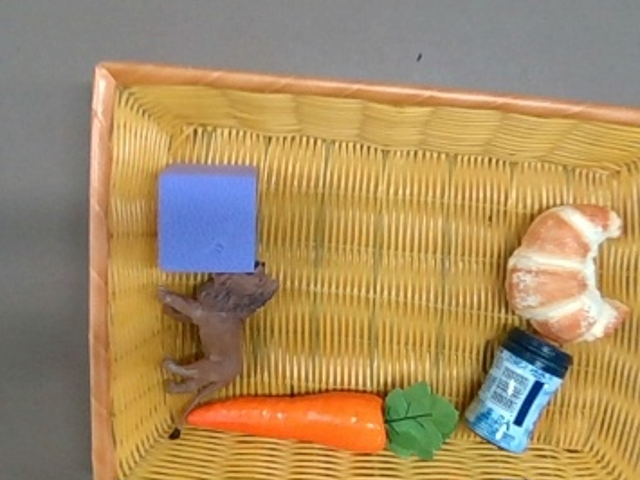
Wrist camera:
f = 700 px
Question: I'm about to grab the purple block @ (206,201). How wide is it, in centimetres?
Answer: 5.9

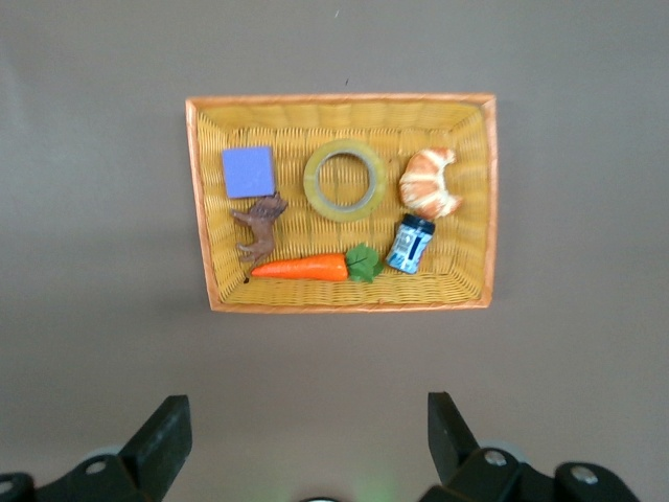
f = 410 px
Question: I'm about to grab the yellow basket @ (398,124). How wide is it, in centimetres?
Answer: 39.2

